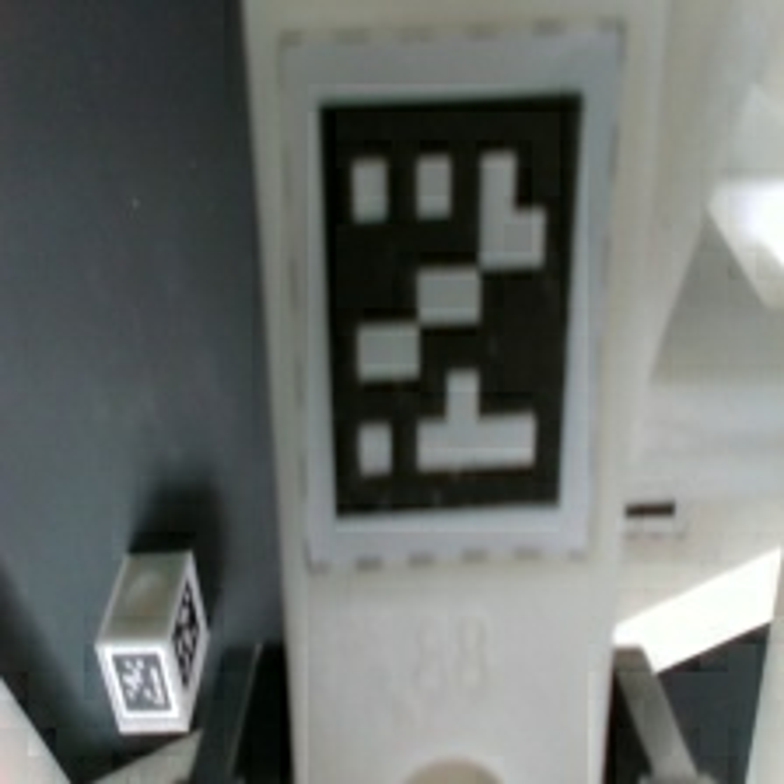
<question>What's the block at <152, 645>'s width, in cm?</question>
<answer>About 4.4 centimeters, judging by the image.</answer>
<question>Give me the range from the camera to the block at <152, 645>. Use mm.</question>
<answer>Looks like 224 millimeters.</answer>
